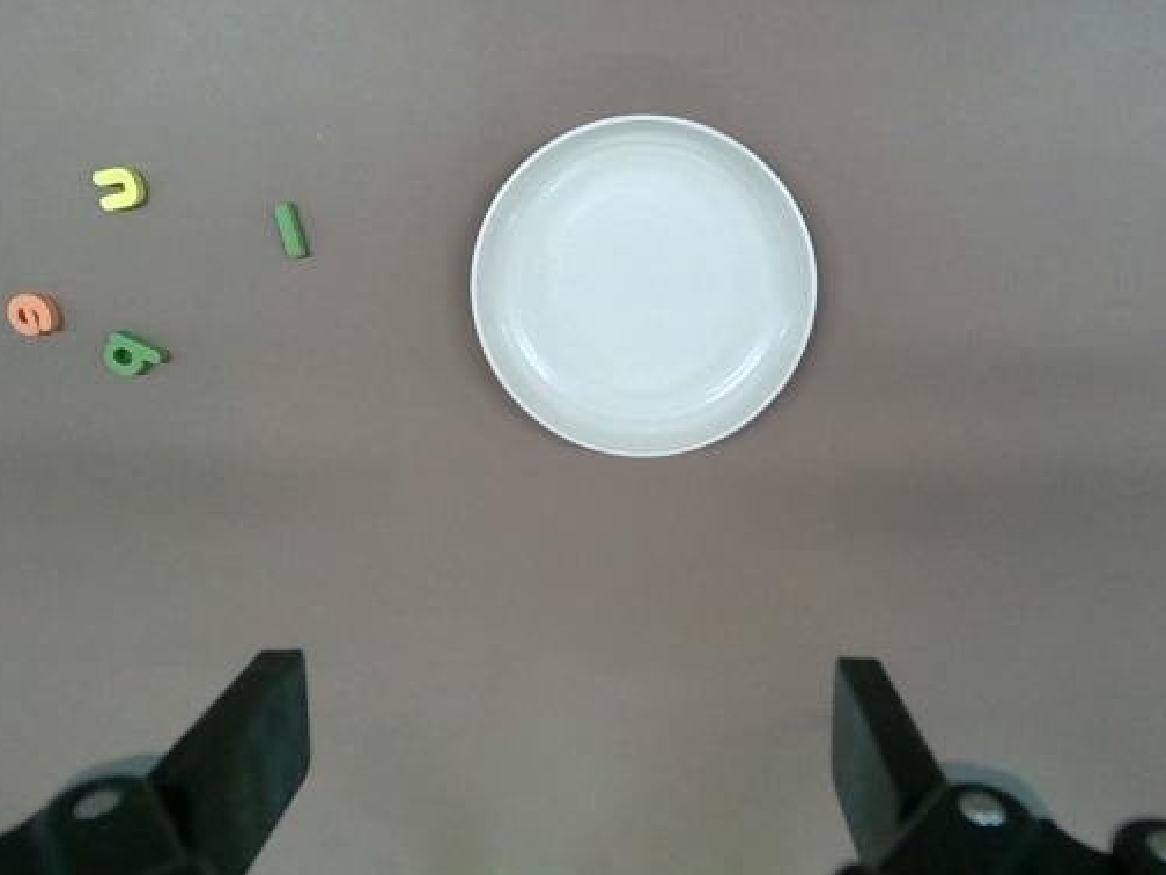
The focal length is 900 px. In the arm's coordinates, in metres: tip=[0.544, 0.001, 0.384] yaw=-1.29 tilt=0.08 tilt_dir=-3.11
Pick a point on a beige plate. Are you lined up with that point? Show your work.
Beige plate: at (644, 285)
Spot straight below the gripper: (625, 327)
Gap right in the image: about 0.012 m
Gap up in the image: about 0.025 m
Image right, in the arm's axes = (cos(yaw), sin(yaw)) = (cos(-1.29), sin(-1.29)) = (0.277, -0.961)
Image up, in the arm's axes = (-sin(yaw), cos(yaw)) = (0.961, 0.277)
Move = gap right * image right + gap up * image up = 0.012 * (0.277, -0.961) + 0.025 * (0.961, 0.277) = (0.027, -0.005) m
Target = tip + move = (0.544, 0.001) + (0.027, -0.005) = (0.571, -0.004) m
Distance to move = sqrt(0.027^2 + (-0.005)^2) = 0.027 m
Lined up (within 0.02 m)? 0.027 >= 0.02, so no
